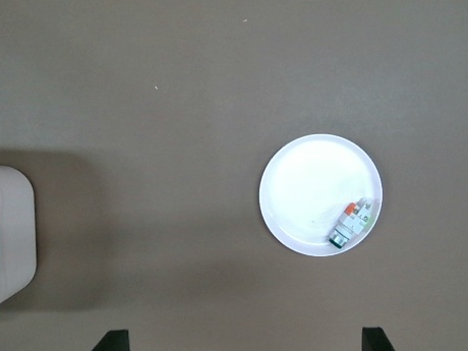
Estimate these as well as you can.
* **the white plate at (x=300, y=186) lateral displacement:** right 6 cm
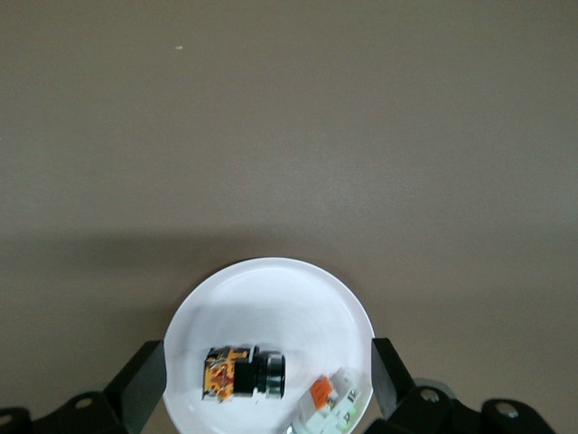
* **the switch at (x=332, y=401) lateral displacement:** right 5 cm
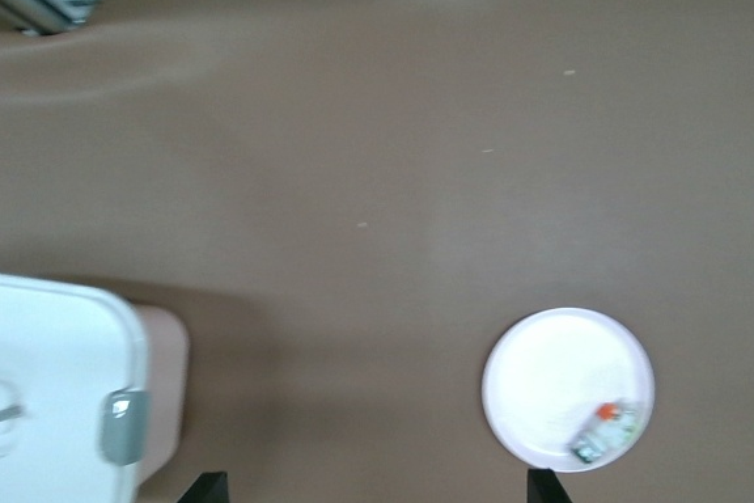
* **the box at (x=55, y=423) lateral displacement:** left 31 cm
